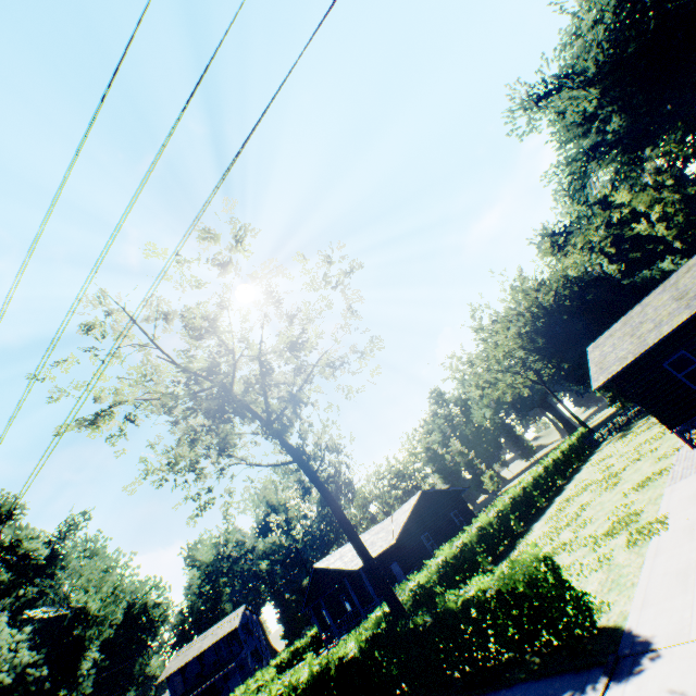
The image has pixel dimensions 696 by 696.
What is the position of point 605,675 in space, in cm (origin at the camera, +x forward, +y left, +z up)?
(697, -515, -657)

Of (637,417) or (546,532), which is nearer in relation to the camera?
(546,532)

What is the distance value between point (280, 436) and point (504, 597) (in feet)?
43.1

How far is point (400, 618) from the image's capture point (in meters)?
12.7

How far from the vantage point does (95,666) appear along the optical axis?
168ft

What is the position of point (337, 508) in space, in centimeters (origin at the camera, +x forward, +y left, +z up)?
(1908, 57, -879)

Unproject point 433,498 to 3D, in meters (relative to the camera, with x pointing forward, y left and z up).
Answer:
(34.69, -8.51, -15.01)

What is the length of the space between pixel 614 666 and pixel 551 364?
46168mm

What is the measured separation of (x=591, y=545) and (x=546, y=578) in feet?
24.0

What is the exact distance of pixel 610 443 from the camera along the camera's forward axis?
116ft

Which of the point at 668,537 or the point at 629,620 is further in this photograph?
the point at 668,537

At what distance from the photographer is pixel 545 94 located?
35.8 m

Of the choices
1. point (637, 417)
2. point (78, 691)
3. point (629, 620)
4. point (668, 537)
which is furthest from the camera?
point (637, 417)

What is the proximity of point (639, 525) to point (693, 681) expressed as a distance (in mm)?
8637

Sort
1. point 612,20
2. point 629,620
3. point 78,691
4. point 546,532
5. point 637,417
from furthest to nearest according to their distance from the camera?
1. point 637,417
2. point 612,20
3. point 78,691
4. point 546,532
5. point 629,620

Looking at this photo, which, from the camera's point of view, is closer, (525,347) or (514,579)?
(514,579)

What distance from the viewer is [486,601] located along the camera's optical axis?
31.9 feet

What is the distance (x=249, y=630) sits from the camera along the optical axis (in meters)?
52.4

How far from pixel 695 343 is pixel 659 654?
14734 mm

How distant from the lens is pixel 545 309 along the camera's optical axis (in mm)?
40688

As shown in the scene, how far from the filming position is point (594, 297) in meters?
40.2

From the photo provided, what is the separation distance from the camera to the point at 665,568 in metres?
9.15

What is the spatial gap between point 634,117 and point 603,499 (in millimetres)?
32407
